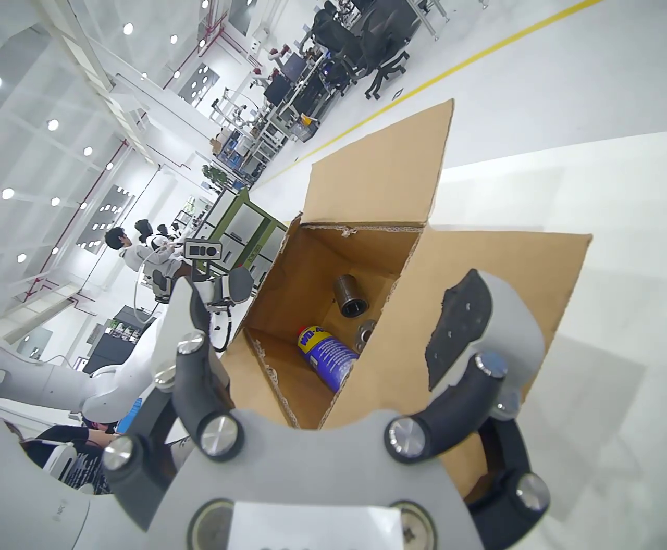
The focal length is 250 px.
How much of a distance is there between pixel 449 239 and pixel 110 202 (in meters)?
8.793

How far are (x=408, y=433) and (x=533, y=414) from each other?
272mm

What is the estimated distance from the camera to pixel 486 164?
40.0 centimetres

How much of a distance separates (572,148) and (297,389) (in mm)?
480

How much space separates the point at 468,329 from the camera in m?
0.075

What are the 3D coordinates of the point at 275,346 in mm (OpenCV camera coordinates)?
(-89, 146, 443)

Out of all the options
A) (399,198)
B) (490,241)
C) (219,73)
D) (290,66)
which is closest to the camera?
(490,241)

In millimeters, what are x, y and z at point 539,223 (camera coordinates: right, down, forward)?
(269, -52, 294)

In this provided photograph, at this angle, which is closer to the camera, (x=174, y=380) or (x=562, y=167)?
(x=174, y=380)

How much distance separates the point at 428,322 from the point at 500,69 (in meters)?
2.084

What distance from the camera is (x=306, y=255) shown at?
50.1 centimetres

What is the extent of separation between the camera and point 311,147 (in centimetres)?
420.8

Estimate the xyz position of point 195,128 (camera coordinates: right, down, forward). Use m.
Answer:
(-3.496, -3.664, 6.539)

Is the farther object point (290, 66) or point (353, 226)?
point (290, 66)

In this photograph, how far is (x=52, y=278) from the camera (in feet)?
18.841

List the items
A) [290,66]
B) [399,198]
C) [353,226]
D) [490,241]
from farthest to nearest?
[290,66], [353,226], [399,198], [490,241]

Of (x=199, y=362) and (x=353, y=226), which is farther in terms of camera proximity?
(x=353, y=226)

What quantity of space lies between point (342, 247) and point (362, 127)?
2850mm

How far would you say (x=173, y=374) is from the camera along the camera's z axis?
0.076 meters

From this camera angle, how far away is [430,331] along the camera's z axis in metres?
0.171

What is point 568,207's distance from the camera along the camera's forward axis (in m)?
0.274

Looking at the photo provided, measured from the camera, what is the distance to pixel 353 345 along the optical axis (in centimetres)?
44.4

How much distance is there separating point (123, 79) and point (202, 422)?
354.64 inches
